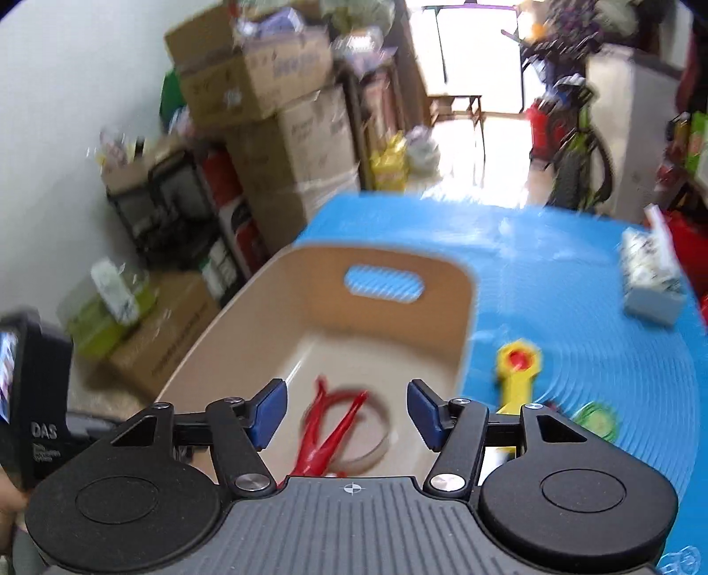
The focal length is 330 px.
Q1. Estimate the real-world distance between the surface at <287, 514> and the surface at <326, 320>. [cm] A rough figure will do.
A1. 34 centimeters

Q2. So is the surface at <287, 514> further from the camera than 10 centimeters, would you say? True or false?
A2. False

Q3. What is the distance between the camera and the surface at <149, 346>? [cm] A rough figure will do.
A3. 81 centimeters

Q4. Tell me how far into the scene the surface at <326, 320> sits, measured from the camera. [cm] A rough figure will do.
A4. 39 centimeters

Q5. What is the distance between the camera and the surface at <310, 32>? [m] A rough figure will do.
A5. 0.78 meters

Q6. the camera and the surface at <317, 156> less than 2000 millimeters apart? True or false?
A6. True

